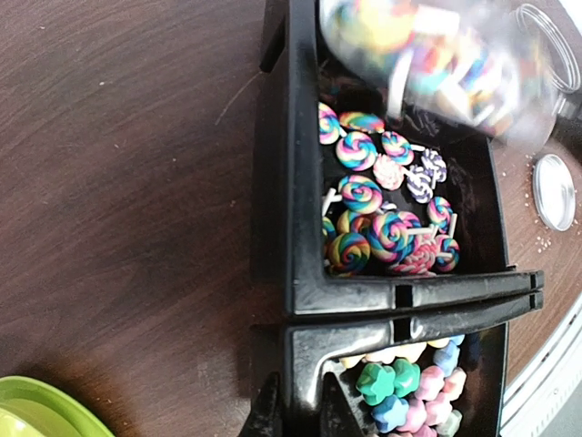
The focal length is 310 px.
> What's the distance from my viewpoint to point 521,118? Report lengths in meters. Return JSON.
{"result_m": 0.097}
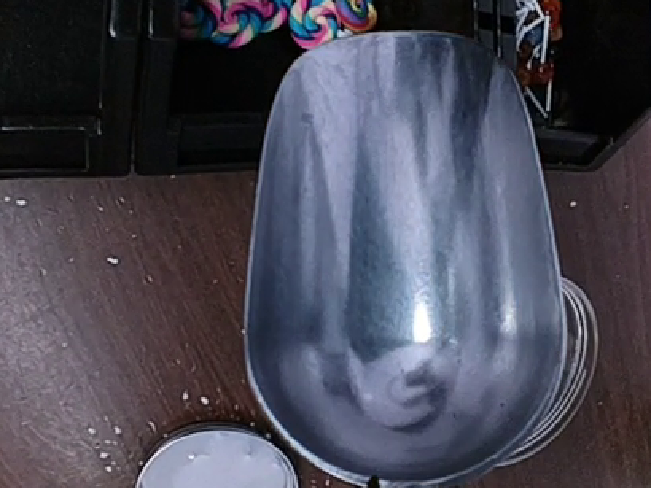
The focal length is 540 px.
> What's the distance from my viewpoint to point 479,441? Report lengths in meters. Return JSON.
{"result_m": 0.085}
